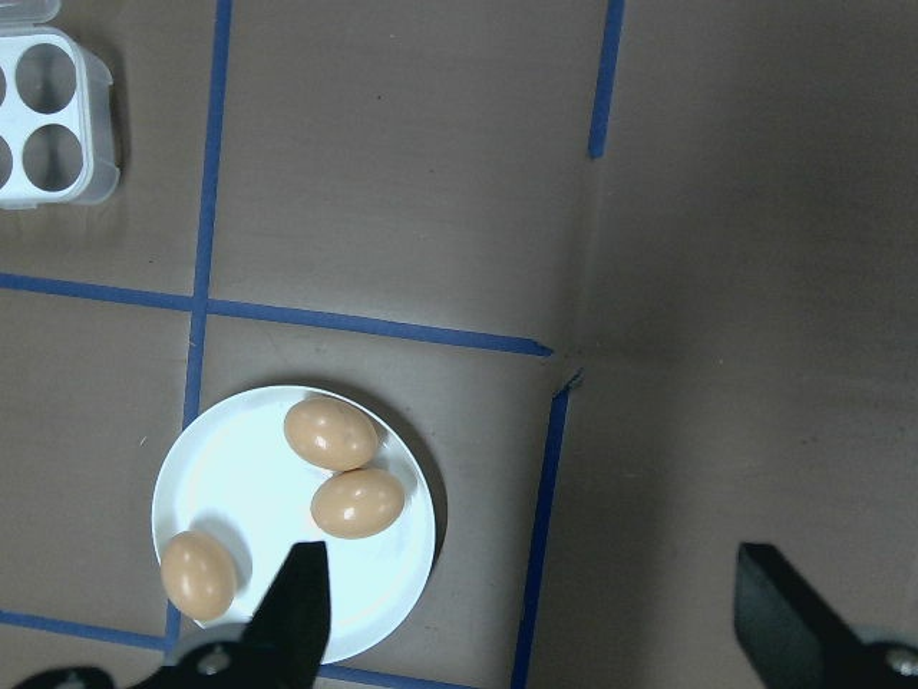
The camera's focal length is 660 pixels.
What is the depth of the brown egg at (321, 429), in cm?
40.3
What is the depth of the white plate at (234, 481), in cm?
42.5
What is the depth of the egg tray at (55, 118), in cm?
38.3
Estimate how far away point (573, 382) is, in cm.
41.7
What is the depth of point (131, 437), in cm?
44.4
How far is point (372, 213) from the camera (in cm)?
41.7
